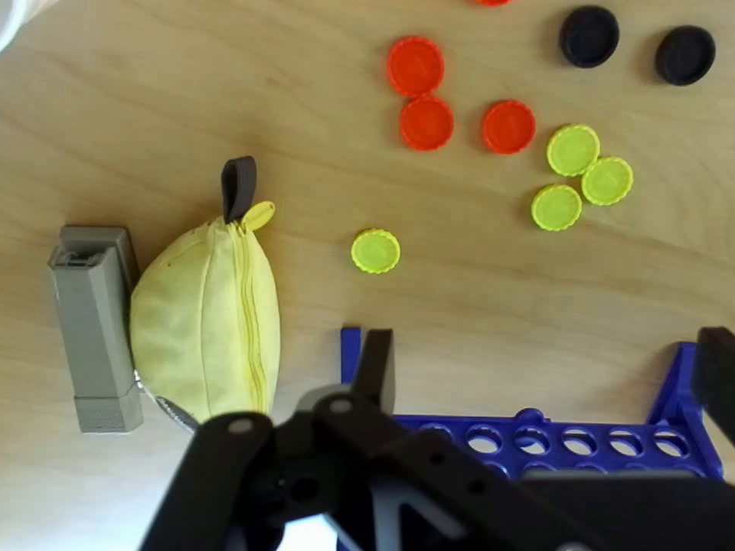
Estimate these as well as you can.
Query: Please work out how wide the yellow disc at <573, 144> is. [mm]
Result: 32 mm
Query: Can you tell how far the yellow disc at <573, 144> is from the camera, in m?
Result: 0.337 m
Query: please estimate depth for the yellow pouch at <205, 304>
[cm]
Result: 34.5 cm
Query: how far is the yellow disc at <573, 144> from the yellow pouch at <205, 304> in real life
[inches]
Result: 9.6 in
